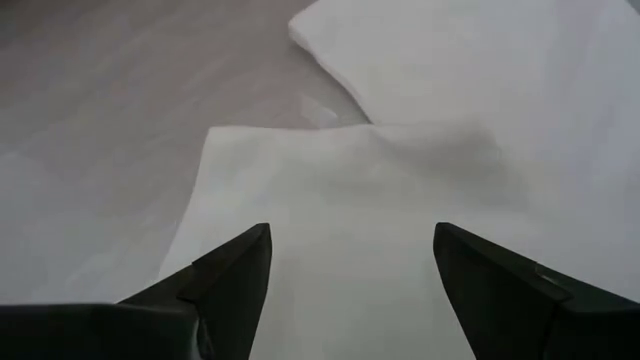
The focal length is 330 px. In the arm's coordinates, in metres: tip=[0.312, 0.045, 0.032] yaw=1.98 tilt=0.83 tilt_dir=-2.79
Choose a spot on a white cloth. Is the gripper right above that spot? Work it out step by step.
White cloth: pixel (341, 229)
Where the gripper would land: (338, 268)
Error right in the image ≈ 0.001 m
Error up in the image ≈ 0.018 m
Image right, in the arm's axes = (cos(yaw), sin(yaw)) = (cos(1.98), sin(1.98)) = (-0.398, 0.917)
Image up, in the arm's axes = (-sin(yaw), cos(yaw)) = (-0.917, -0.398)
Move = error right · image right + error up · image up = 0.001 · (-0.398, 0.917) + 0.018 · (-0.917, -0.398) = (-0.017, -0.006) m
Goal = tip + move = (0.312, 0.045) + (-0.017, -0.006) = (0.295, 0.039) m
Length of the move = √((-0.017)² + (-0.006)²) = 0.018 m
Lined up (within 0.02 m)? 0.018 < 0.02, so yes
